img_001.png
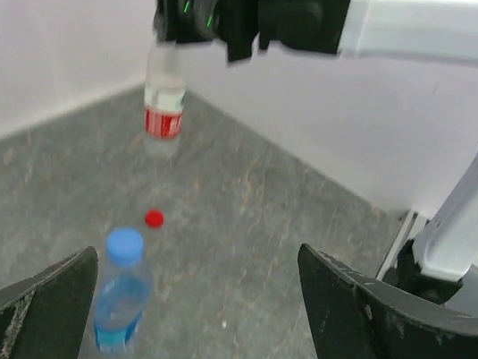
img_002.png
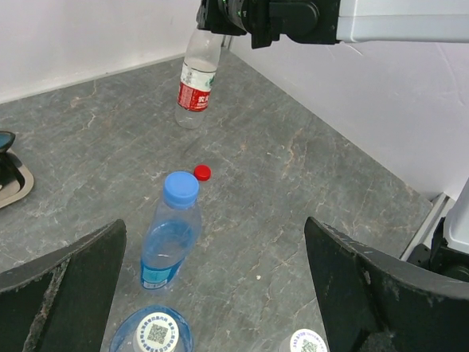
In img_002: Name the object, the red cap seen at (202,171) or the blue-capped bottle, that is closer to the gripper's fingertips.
the blue-capped bottle
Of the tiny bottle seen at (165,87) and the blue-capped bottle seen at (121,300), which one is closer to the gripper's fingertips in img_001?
the blue-capped bottle
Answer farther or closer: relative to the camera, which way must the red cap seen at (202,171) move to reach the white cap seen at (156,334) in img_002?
closer
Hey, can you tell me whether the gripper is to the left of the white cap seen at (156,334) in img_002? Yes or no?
no
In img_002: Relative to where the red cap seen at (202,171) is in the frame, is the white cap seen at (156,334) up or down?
down
